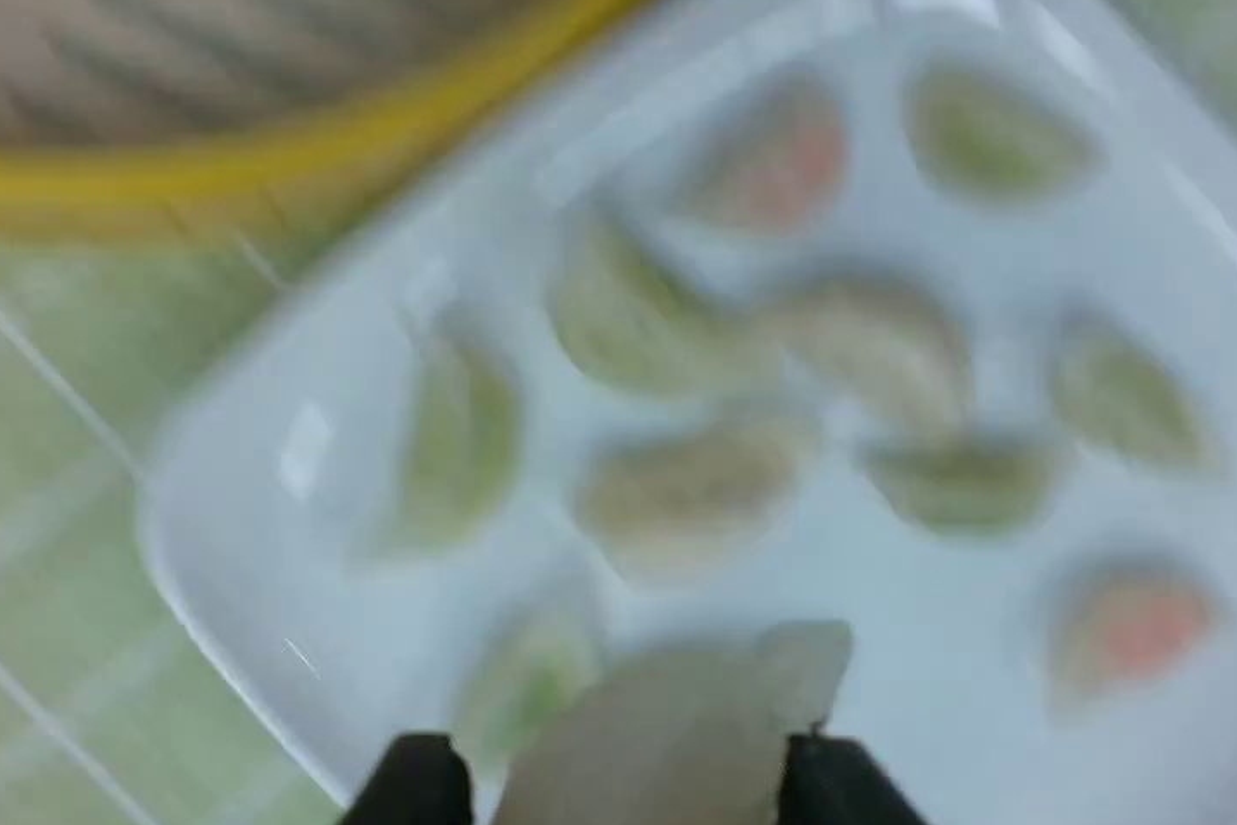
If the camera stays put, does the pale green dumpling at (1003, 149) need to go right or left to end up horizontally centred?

left

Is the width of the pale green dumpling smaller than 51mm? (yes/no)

Yes

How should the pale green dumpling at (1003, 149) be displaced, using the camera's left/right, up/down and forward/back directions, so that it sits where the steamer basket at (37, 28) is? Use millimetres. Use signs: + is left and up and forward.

(195, 12, -51)

